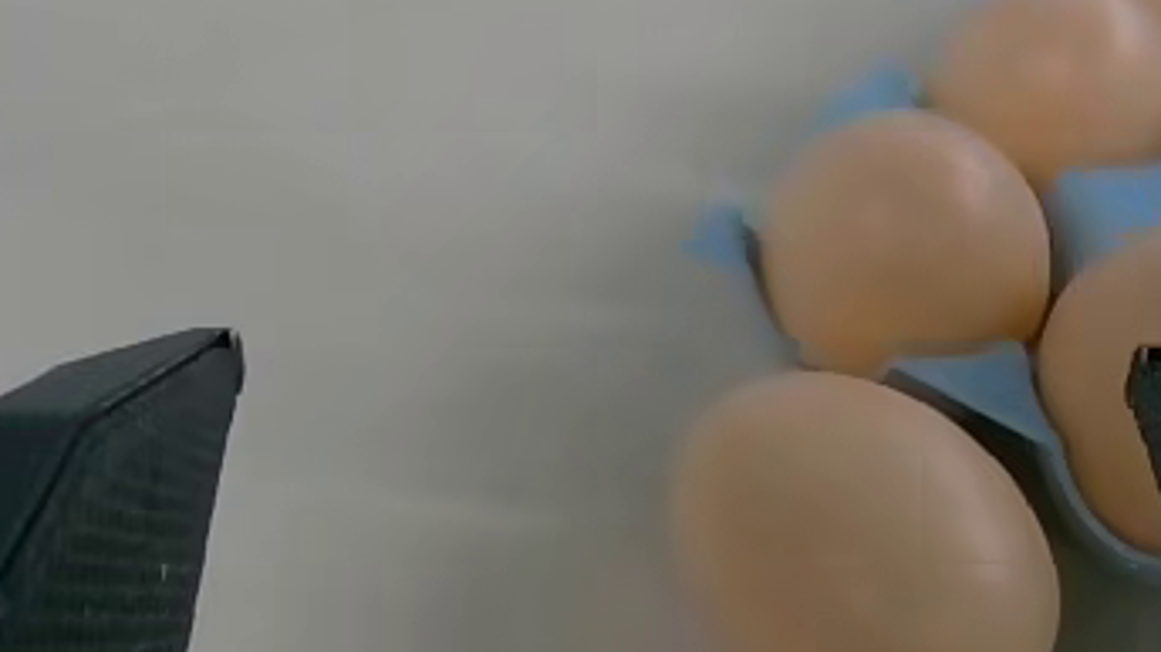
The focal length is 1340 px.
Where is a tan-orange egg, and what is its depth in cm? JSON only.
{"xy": [902, 228], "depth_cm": 17.0}
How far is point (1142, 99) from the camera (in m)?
0.194
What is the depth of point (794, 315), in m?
0.183
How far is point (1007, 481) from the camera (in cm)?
15.7
